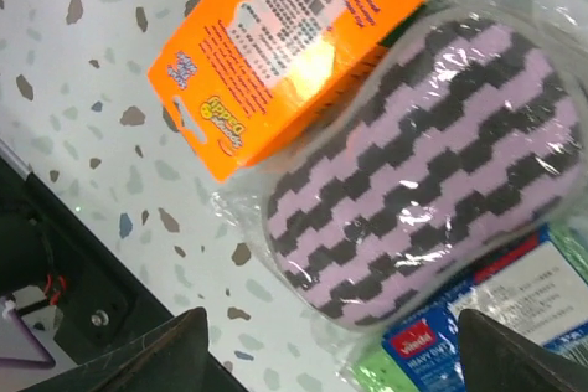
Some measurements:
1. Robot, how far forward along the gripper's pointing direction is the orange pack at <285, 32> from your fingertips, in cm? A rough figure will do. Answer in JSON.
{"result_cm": 13}
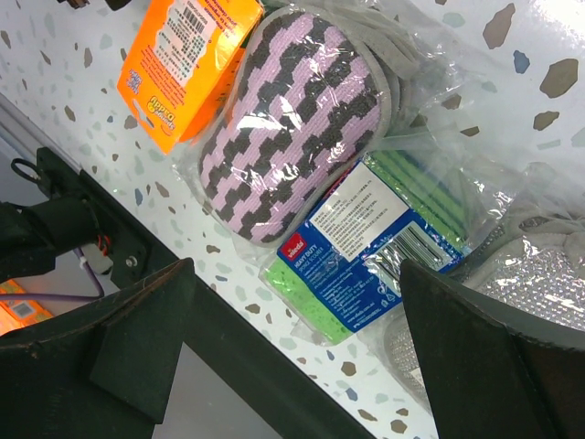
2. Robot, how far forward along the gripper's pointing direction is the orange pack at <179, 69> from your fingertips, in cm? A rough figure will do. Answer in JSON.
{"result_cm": 15}
